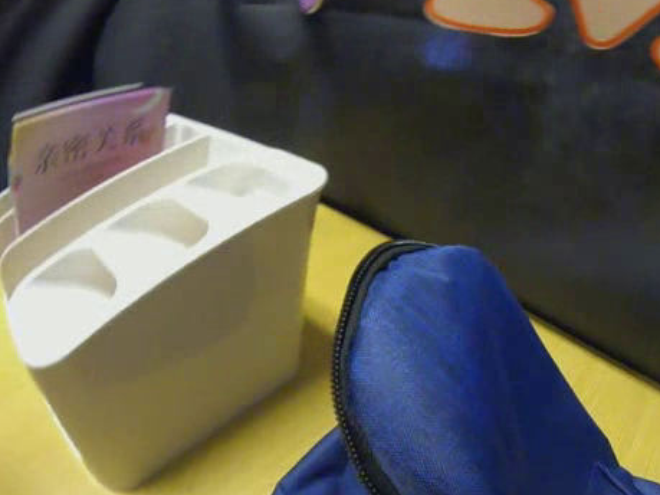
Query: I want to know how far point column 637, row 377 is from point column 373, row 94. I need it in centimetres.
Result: 47.4 centimetres
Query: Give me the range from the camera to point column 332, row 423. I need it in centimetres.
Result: 33.8 centimetres
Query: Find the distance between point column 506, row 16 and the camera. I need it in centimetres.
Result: 35.5 centimetres
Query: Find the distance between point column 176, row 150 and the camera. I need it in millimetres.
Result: 435 millimetres
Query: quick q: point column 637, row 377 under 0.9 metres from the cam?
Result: Yes
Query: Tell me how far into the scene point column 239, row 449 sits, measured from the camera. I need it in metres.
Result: 0.312 metres
